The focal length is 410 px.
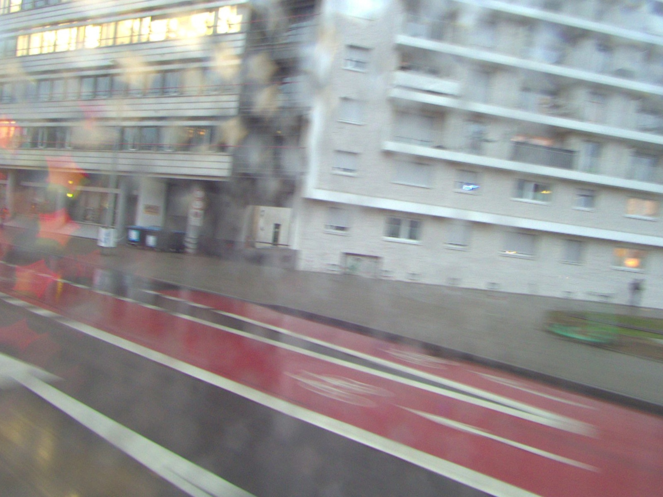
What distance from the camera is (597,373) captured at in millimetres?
6600

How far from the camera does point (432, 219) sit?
23.5 meters

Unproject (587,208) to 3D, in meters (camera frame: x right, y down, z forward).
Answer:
(15.39, -2.27, 24.26)

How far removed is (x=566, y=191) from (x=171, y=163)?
76.2ft

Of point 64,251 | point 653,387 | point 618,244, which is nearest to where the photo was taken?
point 653,387

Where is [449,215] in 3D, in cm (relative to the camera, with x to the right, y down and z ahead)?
(666, -177, 2301)

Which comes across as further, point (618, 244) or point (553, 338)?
point (618, 244)

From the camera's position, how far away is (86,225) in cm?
2877

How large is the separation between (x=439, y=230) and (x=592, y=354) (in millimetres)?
15727

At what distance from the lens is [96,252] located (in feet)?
66.4

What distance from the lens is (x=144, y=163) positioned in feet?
82.9

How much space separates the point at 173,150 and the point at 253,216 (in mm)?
23904

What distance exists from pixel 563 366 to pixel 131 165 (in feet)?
85.4

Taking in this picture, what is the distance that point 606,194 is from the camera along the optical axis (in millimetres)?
24169

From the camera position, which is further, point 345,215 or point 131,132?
point 131,132

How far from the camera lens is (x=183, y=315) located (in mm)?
24198

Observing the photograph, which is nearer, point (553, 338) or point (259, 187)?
point (553, 338)

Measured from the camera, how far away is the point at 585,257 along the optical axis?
80.8 feet

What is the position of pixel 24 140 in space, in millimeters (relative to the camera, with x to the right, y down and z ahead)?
(-22929, -7751, 31239)

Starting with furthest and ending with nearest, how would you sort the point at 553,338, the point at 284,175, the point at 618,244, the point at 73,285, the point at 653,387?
the point at 618,244 > the point at 284,175 > the point at 73,285 > the point at 553,338 > the point at 653,387

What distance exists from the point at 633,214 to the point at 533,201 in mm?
6764

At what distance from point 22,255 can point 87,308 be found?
101 feet

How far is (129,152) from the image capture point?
84.7ft
